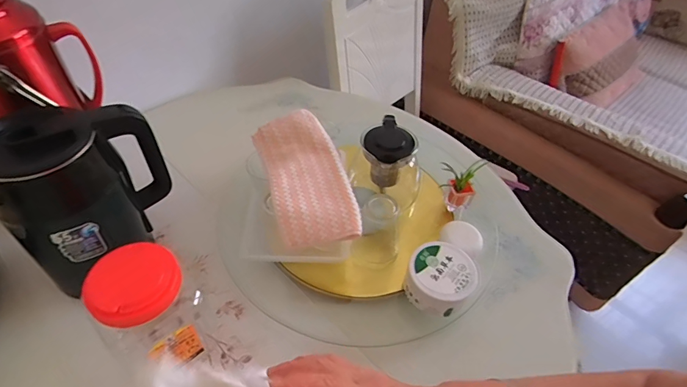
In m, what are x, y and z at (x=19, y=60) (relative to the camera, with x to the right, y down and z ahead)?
(-0.447, -0.183, 0.543)

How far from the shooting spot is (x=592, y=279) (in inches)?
52.31

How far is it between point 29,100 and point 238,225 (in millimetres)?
324

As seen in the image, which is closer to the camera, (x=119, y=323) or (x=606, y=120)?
(x=119, y=323)

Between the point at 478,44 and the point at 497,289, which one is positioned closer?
the point at 497,289

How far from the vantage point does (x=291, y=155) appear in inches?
24.65

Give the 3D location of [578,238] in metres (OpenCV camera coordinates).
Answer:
(0.771, 0.149, 1.295)

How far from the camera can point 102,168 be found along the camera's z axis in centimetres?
50.4

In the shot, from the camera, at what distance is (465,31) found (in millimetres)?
1459

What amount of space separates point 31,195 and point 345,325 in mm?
431

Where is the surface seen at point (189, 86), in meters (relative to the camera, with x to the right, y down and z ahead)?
(-0.435, -0.300, 1.112)

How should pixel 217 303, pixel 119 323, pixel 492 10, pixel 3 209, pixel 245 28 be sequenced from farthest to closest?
pixel 492 10, pixel 245 28, pixel 217 303, pixel 3 209, pixel 119 323

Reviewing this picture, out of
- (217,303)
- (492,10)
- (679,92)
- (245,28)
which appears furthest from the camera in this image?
(679,92)

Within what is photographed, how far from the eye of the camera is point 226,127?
103.1 cm

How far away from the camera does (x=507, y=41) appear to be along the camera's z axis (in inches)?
62.57

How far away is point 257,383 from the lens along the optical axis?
1.050 feet

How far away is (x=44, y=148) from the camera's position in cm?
44.8

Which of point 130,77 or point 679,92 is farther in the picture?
point 679,92

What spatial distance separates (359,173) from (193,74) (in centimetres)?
63.7

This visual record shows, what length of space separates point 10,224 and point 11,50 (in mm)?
246

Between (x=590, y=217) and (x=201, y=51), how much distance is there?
1.274 m

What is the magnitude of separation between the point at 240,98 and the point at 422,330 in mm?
745
